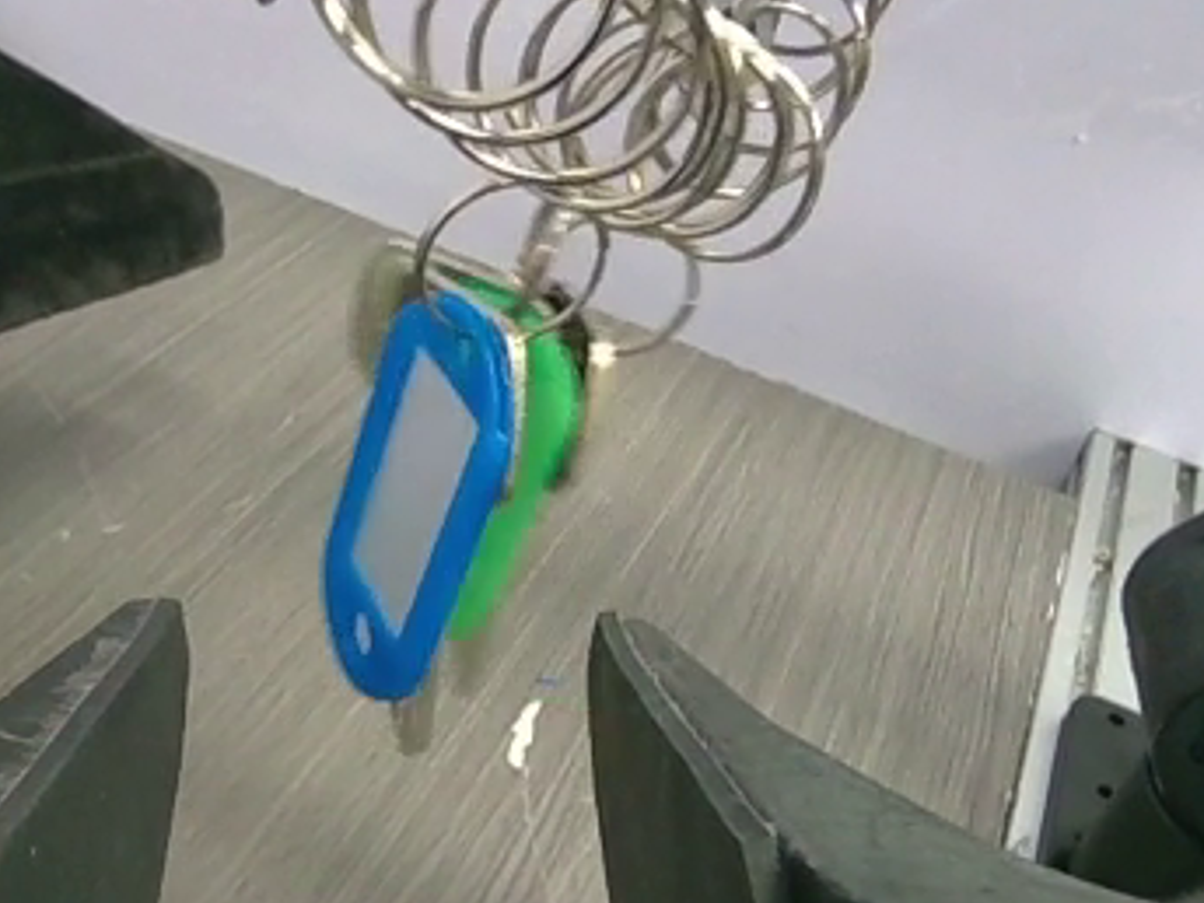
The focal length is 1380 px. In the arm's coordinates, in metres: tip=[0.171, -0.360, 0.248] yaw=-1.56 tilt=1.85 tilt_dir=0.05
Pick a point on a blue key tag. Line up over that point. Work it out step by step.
Blue key tag: at (428, 470)
Going straight down, the gripper lands at: (382, 634)
Gap right in the picture ≈ 0.002 m
Gap up in the picture ≈ 0.007 m
Picture right, in the arm's axes = (cos(yaw), sin(yaw)) = (cos(-1.56), sin(-1.56)) = (0.011, -1.000)
Picture up, in the arm's axes = (-sin(yaw), cos(yaw)) = (1.000, 0.011)
Move = gap right × picture right + gap up × picture up = 0.002 × (0.011, -1.000) + 0.007 × (1.000, 0.011) = (0.007, -0.002) m
Goal = tip + move = (0.171, -0.360) + (0.007, -0.002) = (0.178, -0.362) m
Length of the move = √(0.007² + (-0.002)²) = 0.007 m
Already lined up (within 0.02 m)? 0.007 < 0.02, so yes
